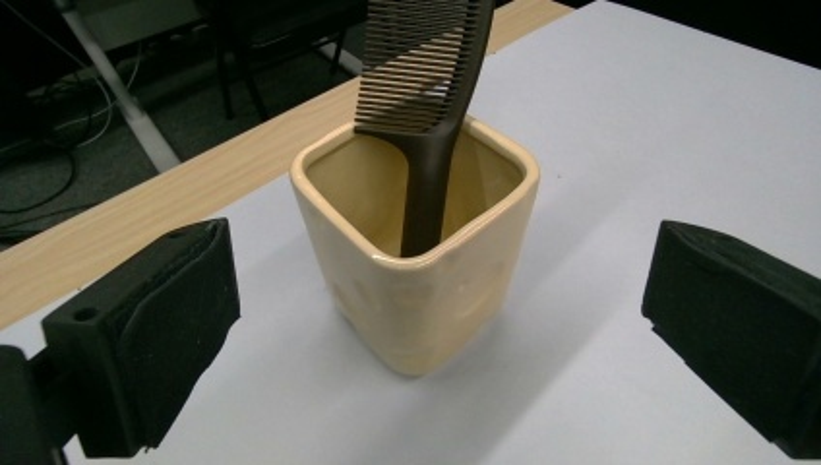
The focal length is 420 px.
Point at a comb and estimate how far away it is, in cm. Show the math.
Position in the image: (426, 35)
Opposite edges: (357, 118), (457, 129)
Size in the image = √((457 − 357)² + (129 − 118)²) = 101 px
True size ≈ 4.5 cm
Distance = focal length × true size / size in the image = 420 × 4.5 / 101 = 18.7 cm
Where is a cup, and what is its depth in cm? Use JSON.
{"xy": [417, 303], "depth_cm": 15.7}
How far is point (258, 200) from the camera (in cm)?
31.1
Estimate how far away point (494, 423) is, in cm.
20.8
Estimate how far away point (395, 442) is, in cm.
20.3
